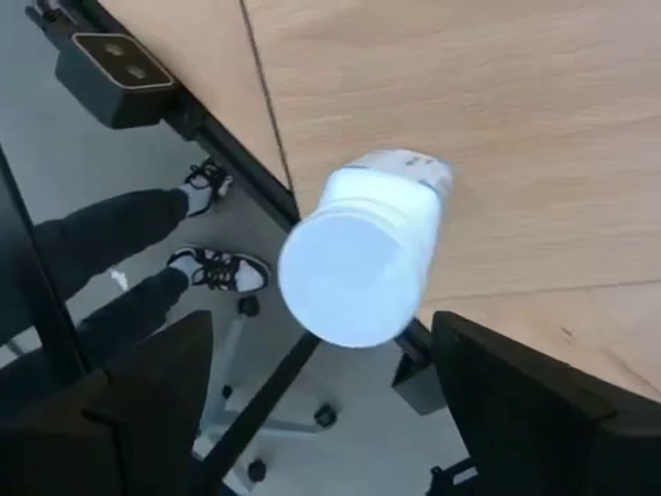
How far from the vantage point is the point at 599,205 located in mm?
171

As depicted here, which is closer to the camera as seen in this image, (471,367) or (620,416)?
(620,416)

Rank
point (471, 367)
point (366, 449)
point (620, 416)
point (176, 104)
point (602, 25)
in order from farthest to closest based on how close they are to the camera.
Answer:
point (366, 449), point (176, 104), point (602, 25), point (471, 367), point (620, 416)

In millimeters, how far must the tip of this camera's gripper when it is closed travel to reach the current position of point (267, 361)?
1233

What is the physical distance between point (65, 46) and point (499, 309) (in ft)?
0.856

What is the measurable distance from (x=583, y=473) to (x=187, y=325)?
2.80 inches

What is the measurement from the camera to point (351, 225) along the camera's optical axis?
0.112 metres

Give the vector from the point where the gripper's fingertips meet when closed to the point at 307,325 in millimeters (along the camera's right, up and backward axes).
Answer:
(-6, -2, -15)

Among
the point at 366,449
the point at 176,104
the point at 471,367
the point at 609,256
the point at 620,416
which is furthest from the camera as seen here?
the point at 366,449

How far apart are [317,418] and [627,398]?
51.74 inches

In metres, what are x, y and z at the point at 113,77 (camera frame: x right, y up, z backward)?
(-0.108, 0.085, -0.213)

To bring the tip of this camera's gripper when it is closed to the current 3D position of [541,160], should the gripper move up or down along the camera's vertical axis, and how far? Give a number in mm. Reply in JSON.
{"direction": "up", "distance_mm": 51}

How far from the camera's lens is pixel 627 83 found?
158 millimetres

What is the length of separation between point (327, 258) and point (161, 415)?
0.058 m

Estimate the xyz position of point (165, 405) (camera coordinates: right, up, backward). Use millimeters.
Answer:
(-28, -26, -72)

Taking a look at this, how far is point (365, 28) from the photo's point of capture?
176 mm

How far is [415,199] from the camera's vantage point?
131 millimetres

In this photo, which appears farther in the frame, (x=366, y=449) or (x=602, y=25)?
(x=366, y=449)

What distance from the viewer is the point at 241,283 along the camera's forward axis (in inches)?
45.06

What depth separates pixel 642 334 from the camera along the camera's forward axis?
0.223 m

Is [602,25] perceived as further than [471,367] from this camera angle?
Yes

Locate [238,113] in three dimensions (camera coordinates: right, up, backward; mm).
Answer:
(-53, 77, -252)

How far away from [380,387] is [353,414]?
0.438 ft

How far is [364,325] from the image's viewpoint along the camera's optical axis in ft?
0.396

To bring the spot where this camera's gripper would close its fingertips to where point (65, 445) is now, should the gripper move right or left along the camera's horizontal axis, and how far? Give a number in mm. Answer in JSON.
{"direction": "left", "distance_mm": 27}

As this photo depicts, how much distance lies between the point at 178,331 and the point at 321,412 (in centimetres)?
127.7

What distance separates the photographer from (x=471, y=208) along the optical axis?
0.608ft
